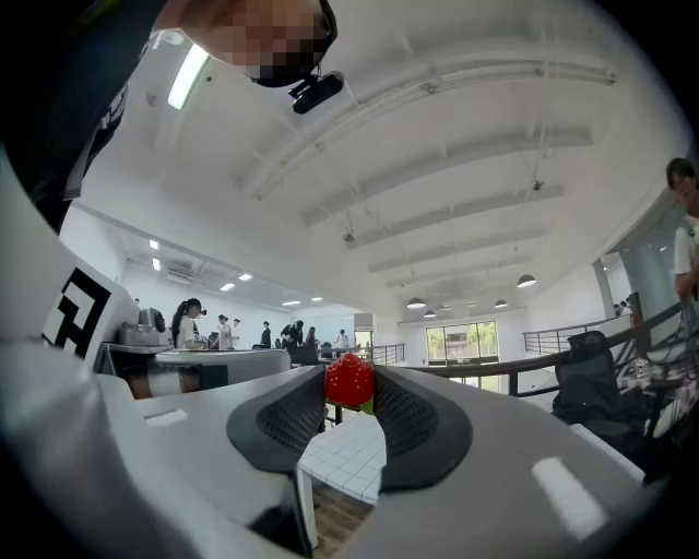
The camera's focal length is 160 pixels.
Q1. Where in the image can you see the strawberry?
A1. [350, 379]

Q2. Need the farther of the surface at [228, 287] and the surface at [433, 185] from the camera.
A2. surface at [228, 287]

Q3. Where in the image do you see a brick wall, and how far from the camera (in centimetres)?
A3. no brick wall visible

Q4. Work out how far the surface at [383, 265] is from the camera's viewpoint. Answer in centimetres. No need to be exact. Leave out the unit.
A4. 535

